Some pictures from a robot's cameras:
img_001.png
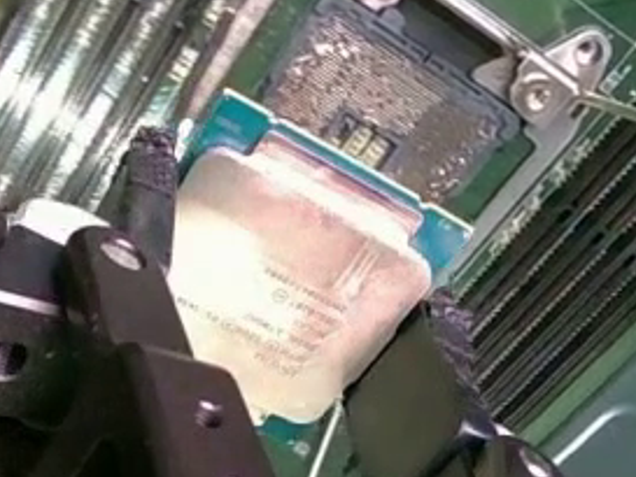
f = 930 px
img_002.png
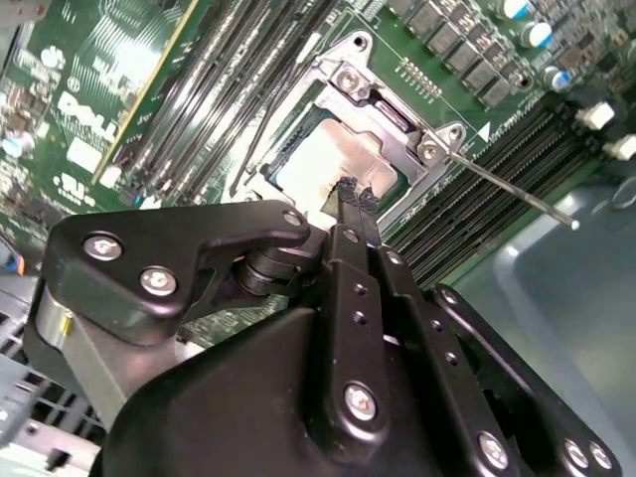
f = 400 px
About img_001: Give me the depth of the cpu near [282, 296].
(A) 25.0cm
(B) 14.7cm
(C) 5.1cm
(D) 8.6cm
B
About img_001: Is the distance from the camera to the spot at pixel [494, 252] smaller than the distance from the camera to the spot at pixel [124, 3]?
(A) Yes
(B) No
B
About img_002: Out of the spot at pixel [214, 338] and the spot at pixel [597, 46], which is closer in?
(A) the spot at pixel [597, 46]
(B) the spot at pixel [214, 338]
A
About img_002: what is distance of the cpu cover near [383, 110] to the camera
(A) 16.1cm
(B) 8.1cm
A
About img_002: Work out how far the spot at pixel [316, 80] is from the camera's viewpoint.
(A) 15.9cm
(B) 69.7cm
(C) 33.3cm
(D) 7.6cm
A
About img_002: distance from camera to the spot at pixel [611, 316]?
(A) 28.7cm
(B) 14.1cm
B
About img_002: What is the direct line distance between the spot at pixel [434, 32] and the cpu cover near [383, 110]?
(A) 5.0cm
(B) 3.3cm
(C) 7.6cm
B
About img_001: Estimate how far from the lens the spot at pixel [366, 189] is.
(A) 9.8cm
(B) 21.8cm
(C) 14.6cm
C
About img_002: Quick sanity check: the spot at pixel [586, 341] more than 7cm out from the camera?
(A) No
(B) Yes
B
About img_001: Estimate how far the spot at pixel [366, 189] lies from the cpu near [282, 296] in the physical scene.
2.1cm
